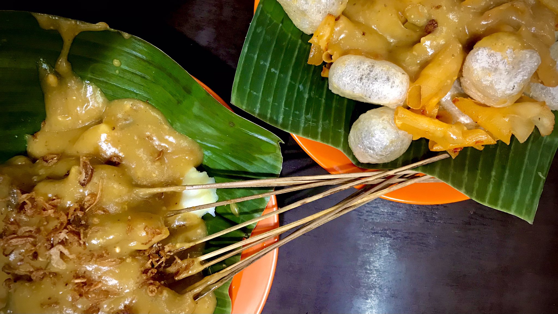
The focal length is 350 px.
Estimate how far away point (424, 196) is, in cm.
21.6
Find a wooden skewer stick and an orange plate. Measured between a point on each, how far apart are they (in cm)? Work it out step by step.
Wooden skewer stick: at (260, 181), depth ≈ 18.6 cm
Orange plate: at (402, 194), depth ≈ 21.4 cm
Difference across the image ≈ 8.5 cm
Depth difference = 21.4 − 18.6 = 2.8 cm
Distance = √(difference across the image² + depth difference²) = √(8.5² + 2.8²) = 8.9 cm
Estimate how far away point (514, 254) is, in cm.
25.4
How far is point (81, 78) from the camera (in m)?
0.196
